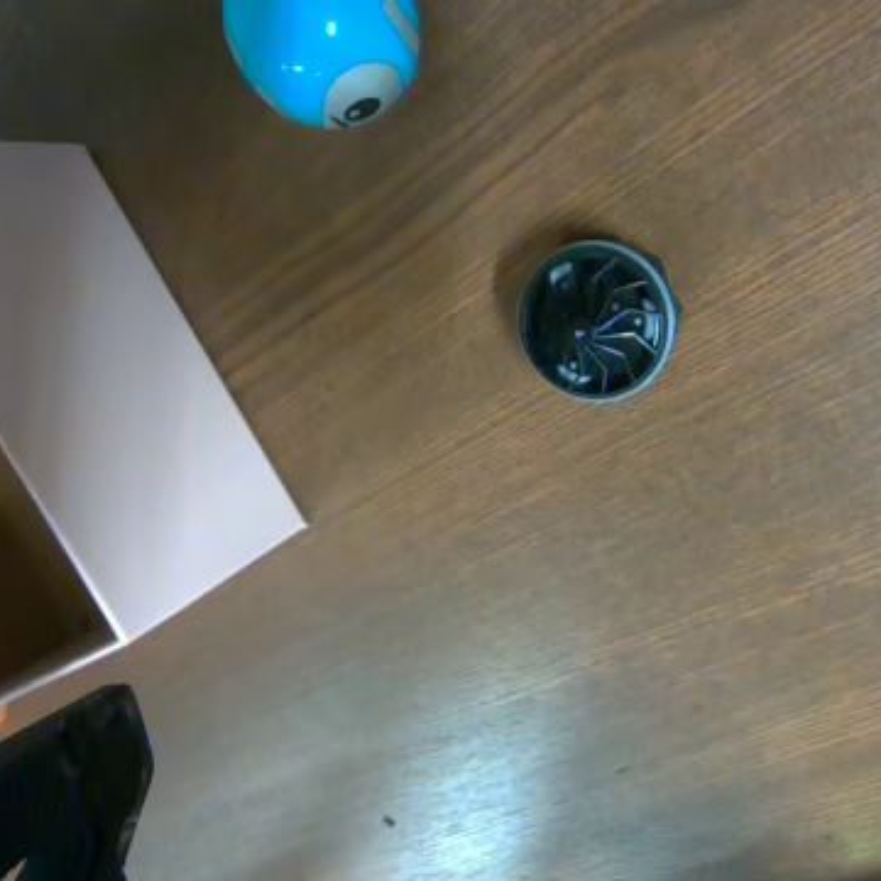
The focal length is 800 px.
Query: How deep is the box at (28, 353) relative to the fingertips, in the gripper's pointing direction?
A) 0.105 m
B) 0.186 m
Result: B) 0.186 m
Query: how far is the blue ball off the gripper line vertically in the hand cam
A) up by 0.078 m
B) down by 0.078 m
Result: A) up by 0.078 m
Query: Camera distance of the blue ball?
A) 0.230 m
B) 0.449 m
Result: A) 0.230 m
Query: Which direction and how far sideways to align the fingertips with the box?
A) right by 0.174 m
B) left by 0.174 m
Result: B) left by 0.174 m
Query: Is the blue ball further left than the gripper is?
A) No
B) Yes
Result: B) Yes
